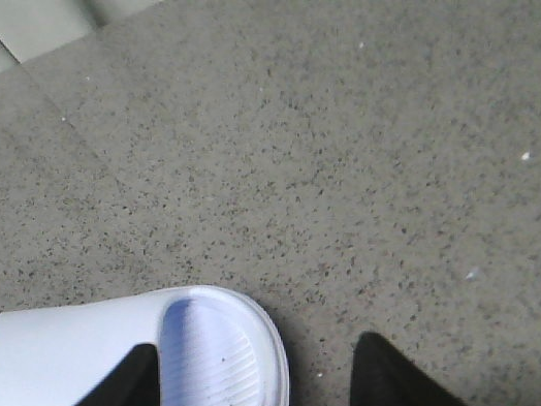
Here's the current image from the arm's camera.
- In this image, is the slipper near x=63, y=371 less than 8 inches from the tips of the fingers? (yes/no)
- Yes
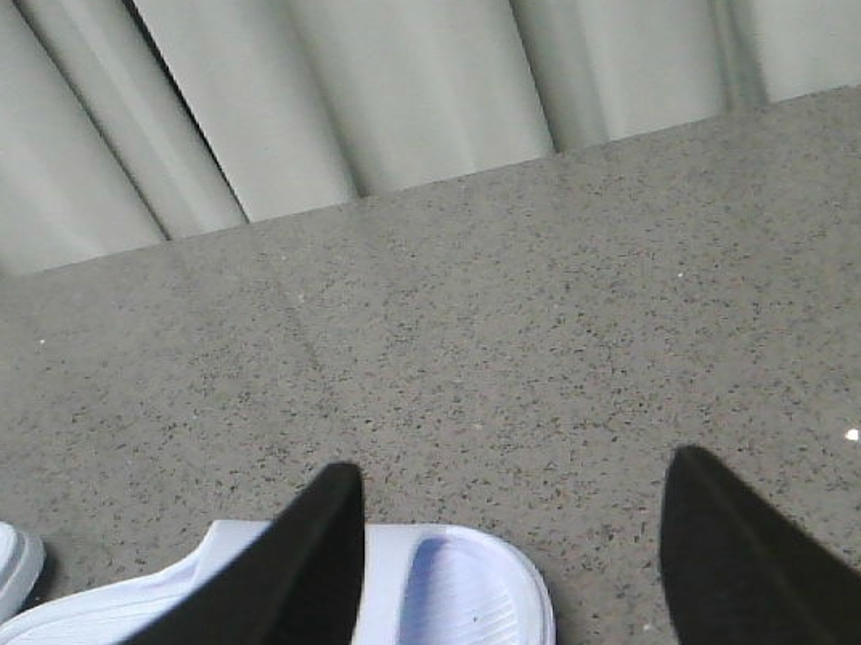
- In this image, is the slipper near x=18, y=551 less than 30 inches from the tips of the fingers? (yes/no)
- Yes
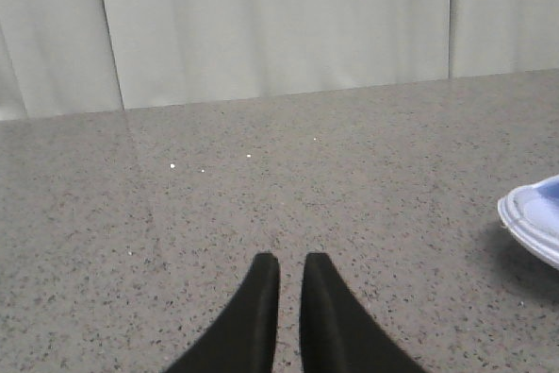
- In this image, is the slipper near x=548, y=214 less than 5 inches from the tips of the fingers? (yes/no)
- No
